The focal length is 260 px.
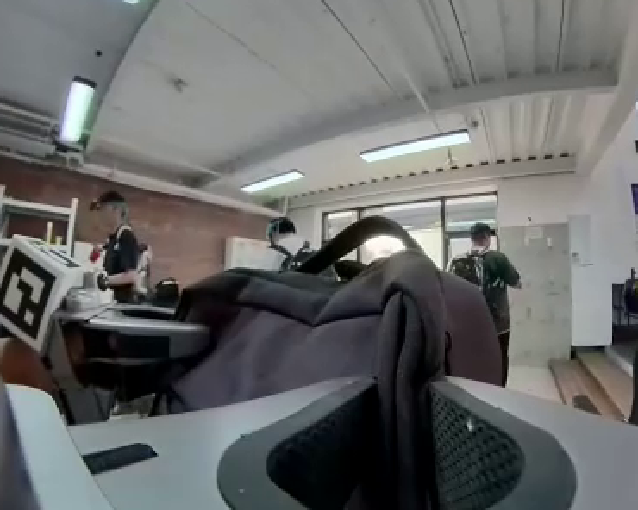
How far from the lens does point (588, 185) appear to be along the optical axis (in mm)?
2225

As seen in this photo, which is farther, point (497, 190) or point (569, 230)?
point (497, 190)

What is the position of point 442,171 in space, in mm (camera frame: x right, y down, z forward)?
(1917, -1372, 3725)

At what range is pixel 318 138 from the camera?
284.9 cm

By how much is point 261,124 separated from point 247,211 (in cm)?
265.6

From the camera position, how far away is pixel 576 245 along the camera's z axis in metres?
2.148

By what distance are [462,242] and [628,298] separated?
254.7cm

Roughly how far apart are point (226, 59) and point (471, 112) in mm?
2371

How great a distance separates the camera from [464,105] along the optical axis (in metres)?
1.817

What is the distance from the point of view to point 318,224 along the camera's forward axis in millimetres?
5308

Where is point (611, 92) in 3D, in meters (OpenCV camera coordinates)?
(2.189, -1.366, 0.994)

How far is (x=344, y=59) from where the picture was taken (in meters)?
1.826

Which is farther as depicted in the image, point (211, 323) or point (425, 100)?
point (425, 100)

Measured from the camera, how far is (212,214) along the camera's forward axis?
504.7 cm

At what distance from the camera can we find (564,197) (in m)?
2.465

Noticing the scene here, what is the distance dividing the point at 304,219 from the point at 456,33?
442.7cm

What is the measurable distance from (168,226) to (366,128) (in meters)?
3.721

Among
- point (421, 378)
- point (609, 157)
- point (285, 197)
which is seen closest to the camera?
point (421, 378)

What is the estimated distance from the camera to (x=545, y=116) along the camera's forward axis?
184.6 centimetres

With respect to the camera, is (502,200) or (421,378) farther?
(502,200)

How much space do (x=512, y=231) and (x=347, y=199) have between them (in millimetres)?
3054

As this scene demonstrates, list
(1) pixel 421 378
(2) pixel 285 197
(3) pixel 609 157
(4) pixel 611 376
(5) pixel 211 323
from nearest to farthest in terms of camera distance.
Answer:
(1) pixel 421 378 → (5) pixel 211 323 → (4) pixel 611 376 → (3) pixel 609 157 → (2) pixel 285 197

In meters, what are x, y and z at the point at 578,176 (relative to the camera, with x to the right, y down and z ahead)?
(3.468, -1.130, 2.329)
